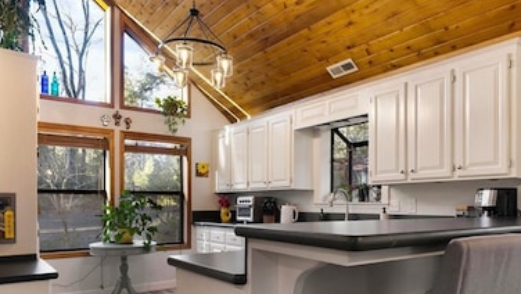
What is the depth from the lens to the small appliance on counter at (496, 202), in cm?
291.4
